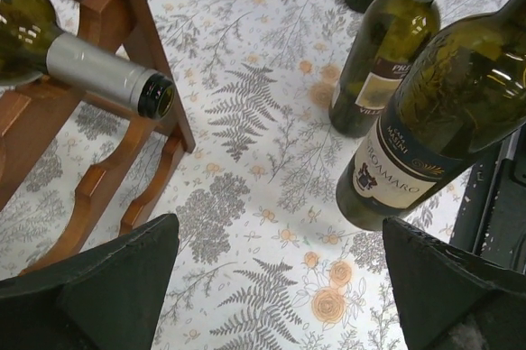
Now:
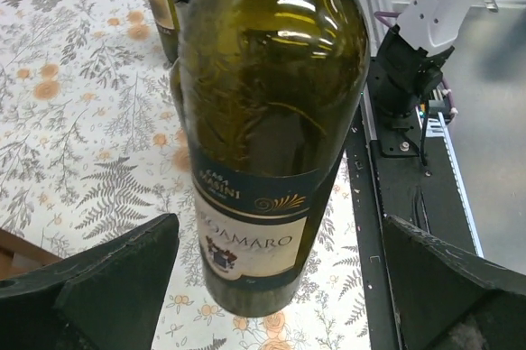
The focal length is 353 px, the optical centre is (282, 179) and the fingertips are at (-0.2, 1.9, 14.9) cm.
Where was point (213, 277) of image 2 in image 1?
[350, 189]
